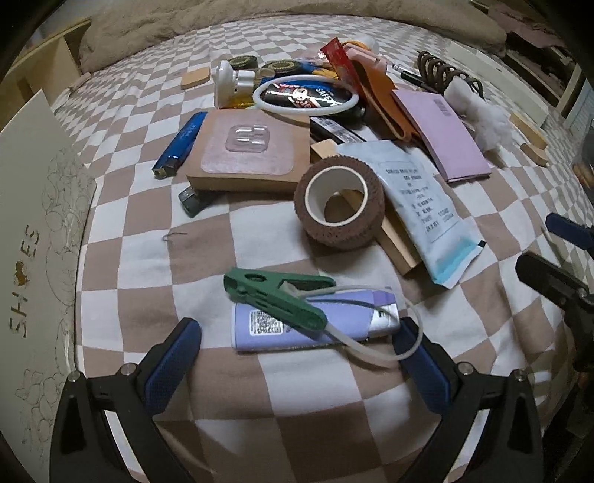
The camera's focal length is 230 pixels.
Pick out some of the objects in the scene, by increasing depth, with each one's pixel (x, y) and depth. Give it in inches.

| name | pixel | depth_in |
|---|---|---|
| purple booklet | [253, 329] | 3.6 |
| green plastic clip | [261, 289] | 3.7 |
| light blue packet | [446, 245] | 3.9 |
| brown bandage roll | [328, 176] | 4.0 |
| purple booklet | [456, 156] | 5.2 |
| brown square box | [294, 130] | 5.2 |
| white plastic ring | [259, 103] | 5.3 |
| brown leather strap | [378, 87] | 5.4 |
| blue lighter | [175, 155] | 5.8 |

